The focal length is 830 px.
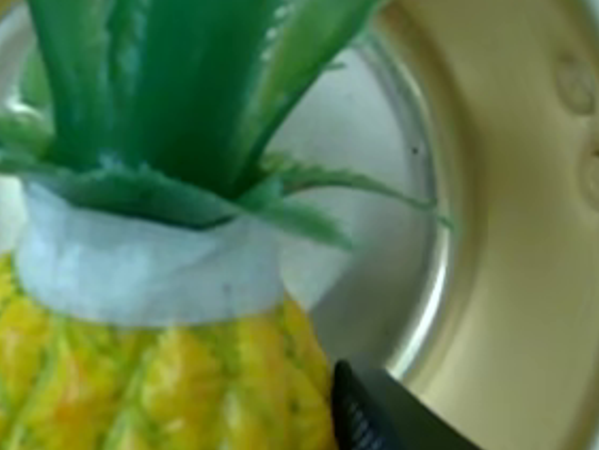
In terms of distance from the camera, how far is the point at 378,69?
18.9 cm

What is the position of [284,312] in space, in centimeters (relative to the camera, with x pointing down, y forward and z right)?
(1.1, 10.6, -0.2)

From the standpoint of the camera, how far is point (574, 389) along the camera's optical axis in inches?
5.42

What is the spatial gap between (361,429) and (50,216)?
46mm

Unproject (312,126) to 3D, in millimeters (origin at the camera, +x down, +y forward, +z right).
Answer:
(-23, 190, 3)

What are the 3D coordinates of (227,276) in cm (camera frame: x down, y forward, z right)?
(0.6, 9.6, -0.9)

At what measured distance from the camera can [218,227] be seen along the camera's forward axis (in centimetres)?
9.5

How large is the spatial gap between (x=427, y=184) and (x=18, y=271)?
11.3 centimetres

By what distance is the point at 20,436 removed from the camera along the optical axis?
0.292 feet

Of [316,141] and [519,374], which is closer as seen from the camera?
[519,374]

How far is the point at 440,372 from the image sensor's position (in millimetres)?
185

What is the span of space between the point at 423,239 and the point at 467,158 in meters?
0.02

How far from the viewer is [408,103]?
0.623 ft

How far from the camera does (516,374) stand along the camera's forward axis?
156 millimetres

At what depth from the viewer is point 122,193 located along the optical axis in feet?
0.29

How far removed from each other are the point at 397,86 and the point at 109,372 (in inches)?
4.64

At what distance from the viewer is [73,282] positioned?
0.09m

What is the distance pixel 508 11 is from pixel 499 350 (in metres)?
0.06

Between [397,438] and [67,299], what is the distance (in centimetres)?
4.0
